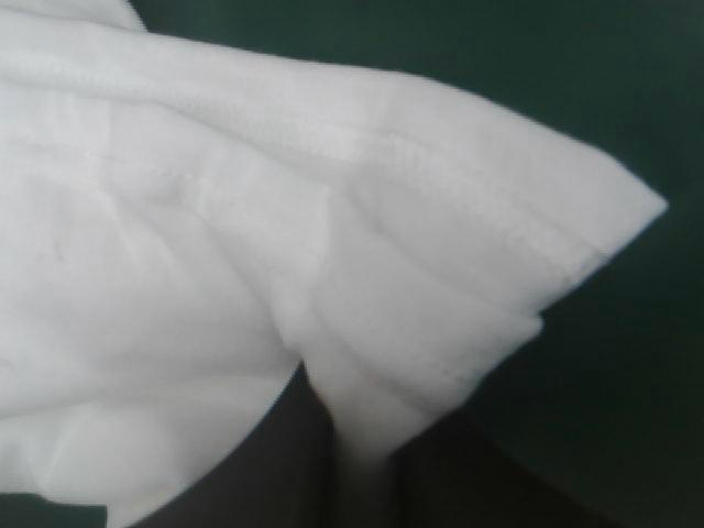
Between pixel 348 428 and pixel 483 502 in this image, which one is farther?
pixel 348 428

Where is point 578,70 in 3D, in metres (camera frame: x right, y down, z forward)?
(0.037, -0.027, 0.090)

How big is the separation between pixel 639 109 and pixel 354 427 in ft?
0.23

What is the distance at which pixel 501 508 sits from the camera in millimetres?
62

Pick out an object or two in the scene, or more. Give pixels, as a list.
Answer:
- T-shirt [220,241]

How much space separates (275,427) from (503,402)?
1.91 inches

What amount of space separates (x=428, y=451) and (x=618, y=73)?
65 millimetres

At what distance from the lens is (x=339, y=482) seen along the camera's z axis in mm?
98

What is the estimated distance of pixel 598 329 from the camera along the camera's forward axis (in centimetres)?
9.6

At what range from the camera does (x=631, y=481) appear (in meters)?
0.10

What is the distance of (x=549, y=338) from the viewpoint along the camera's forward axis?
0.10m

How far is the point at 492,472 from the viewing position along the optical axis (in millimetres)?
71

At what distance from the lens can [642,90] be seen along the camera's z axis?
0.09 meters

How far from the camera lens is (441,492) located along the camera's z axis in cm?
6.6

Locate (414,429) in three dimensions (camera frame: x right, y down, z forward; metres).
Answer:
(0.010, 0.029, 0.083)

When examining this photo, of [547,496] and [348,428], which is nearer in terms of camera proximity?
[547,496]
